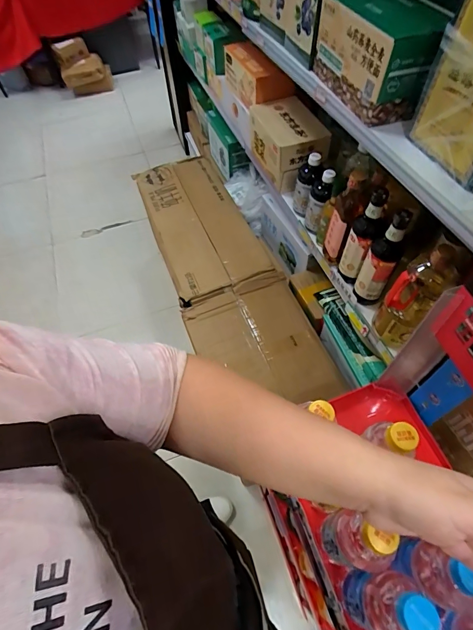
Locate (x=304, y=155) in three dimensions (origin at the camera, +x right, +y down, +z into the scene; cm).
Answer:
(18.4, -43.5, 94.9)

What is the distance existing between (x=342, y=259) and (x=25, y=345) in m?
0.738

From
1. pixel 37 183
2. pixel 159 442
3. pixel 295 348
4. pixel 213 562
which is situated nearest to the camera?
pixel 213 562

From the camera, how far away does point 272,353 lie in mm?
996

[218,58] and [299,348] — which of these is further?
[218,58]

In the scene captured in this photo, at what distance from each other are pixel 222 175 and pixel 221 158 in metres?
0.081

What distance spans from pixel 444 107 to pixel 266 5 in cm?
55.3

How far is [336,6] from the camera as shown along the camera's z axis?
57.1 cm

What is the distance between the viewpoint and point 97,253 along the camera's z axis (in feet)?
6.090

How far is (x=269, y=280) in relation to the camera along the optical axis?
107.4 cm

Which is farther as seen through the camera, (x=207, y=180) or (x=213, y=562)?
(x=207, y=180)

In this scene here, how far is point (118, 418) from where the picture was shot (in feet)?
0.847

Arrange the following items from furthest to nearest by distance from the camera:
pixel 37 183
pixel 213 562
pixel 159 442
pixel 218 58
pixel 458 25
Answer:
pixel 37 183, pixel 218 58, pixel 458 25, pixel 159 442, pixel 213 562

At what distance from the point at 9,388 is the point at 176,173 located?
1309 mm

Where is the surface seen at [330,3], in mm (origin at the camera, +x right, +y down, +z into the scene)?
(161, -535, 590)

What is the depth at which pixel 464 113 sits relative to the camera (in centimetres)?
48.0

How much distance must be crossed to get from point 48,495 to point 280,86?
1.135 m

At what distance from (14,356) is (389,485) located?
246mm

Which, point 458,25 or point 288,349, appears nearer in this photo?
point 458,25

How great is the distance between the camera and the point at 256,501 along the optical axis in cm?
111.7

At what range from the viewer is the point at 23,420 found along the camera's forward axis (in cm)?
18.4

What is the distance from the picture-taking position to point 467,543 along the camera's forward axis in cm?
26.6

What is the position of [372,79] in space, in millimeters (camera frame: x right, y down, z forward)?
(221, -383, 561)
